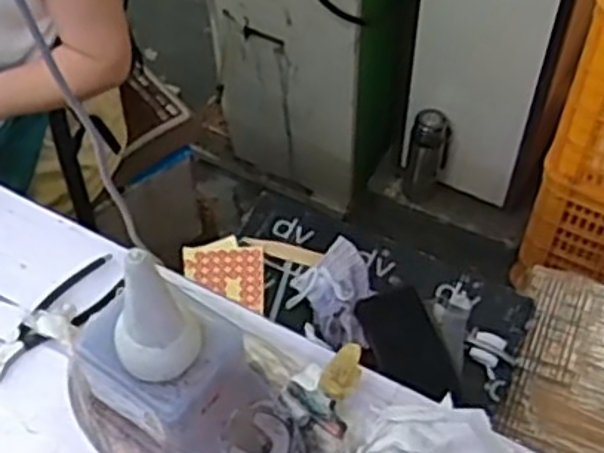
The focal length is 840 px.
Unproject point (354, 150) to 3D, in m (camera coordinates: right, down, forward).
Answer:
(0.105, -0.152, 1.682)

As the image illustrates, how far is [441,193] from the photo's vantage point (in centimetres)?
176.7

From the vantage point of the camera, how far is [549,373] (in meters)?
1.007

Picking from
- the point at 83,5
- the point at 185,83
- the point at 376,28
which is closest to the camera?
the point at 83,5

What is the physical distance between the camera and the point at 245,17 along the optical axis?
62.19 inches

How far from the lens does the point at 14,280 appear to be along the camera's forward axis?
89.1 cm

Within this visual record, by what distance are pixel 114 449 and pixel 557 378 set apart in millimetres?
530

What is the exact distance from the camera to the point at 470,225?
177.4cm

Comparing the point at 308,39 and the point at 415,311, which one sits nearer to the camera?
the point at 415,311

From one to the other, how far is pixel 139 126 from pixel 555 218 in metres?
0.760

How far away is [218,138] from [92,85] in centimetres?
92.0

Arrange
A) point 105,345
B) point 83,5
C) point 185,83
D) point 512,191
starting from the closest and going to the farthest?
point 105,345
point 83,5
point 512,191
point 185,83

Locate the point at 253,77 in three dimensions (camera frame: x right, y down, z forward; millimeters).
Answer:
(-97, -301, 1705)

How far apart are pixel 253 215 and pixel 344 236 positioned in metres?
0.126

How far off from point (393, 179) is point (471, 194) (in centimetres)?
16.7

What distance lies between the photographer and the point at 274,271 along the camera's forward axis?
1.023 meters

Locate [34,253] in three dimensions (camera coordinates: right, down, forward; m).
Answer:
(-0.288, 0.029, 0.908)

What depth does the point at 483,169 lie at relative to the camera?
1717mm

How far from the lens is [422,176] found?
5.741ft

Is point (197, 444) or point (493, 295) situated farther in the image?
point (493, 295)

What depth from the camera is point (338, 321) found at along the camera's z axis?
0.946 meters

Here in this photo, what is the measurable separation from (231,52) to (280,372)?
1012 mm

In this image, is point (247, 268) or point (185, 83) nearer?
point (247, 268)
